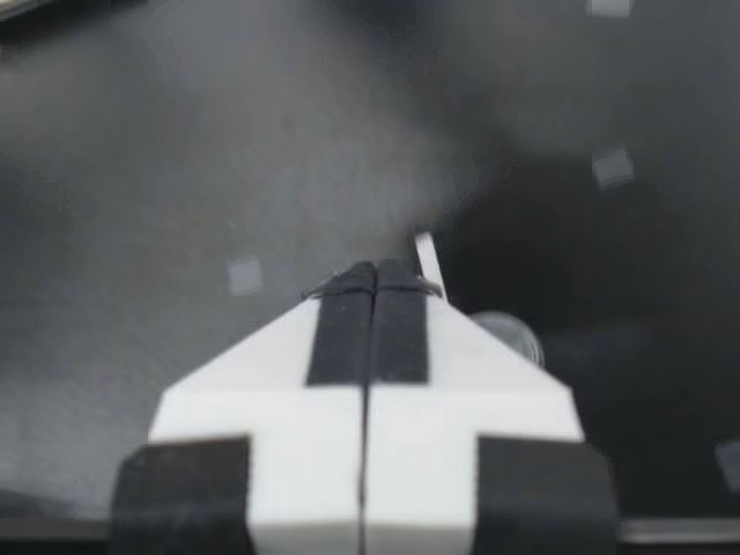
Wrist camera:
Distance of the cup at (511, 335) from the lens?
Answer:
Around 348 millimeters.
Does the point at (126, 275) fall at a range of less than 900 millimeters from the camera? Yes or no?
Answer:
Yes.
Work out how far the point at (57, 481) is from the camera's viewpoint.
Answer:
Around 395 millimeters.
